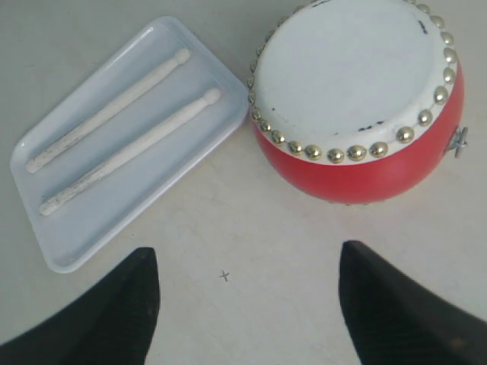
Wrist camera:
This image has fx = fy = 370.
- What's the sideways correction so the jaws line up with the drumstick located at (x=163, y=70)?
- 8.3 cm left.
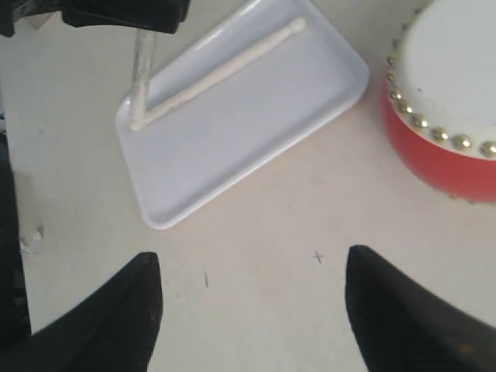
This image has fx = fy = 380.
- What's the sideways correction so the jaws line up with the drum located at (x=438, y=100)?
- 9.9 cm right.
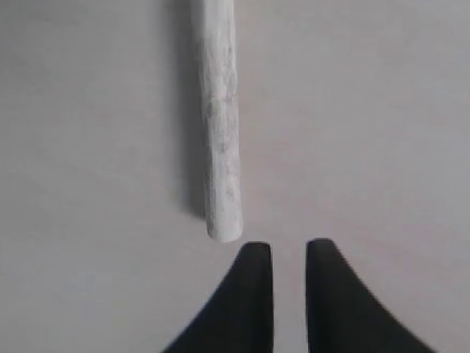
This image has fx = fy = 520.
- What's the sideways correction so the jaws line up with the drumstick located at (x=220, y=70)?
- 2.1 cm left.
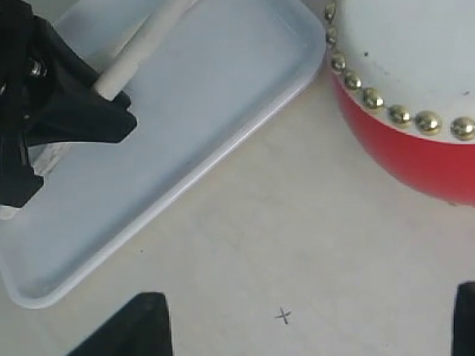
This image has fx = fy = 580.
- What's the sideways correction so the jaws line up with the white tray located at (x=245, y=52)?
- 3.5 cm left.
